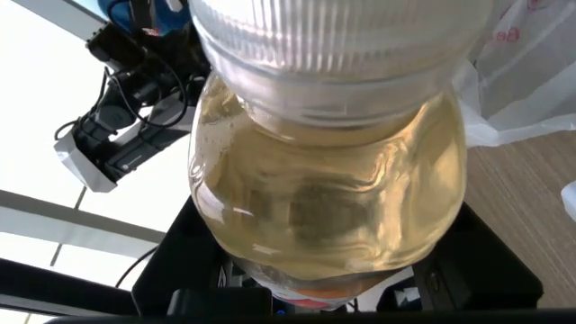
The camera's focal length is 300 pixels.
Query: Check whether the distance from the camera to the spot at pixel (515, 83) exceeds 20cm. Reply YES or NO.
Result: YES
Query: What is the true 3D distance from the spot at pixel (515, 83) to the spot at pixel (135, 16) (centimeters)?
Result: ~47.7cm
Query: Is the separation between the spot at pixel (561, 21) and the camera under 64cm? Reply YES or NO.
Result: YES
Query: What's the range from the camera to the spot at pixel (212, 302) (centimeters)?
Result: ~6.3cm
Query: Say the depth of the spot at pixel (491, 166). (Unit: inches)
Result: ~12.4in
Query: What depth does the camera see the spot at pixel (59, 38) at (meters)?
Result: ~1.611m
